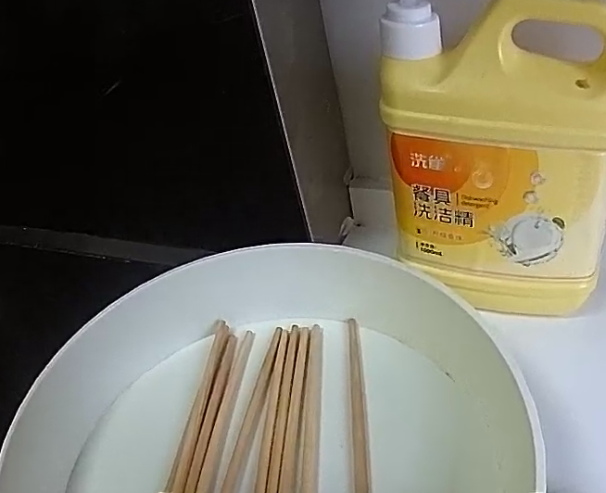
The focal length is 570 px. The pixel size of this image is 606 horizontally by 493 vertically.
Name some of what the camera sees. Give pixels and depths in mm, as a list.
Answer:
- yellow dish-soap bottle (500,158): 295 mm

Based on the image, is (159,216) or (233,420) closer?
(233,420)

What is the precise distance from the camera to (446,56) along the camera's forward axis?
0.958 feet

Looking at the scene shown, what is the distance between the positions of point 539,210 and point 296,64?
178mm

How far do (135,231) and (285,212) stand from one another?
168 millimetres

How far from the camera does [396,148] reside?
0.324 metres

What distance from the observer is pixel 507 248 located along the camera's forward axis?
332 millimetres

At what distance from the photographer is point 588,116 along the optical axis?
262 mm

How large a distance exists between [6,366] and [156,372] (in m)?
0.128

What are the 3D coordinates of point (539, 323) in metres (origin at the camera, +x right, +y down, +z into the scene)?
(0.163, 0.049, 0.368)

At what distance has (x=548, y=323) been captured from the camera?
366 millimetres

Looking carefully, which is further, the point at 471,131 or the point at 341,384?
the point at 341,384

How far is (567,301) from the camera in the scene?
351 millimetres

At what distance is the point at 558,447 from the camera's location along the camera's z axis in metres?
0.294

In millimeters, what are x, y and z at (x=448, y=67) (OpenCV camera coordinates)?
(74, -98, 286)

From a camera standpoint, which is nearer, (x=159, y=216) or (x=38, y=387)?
(x=38, y=387)

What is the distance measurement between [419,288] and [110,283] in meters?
0.303

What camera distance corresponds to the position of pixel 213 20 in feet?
1.070
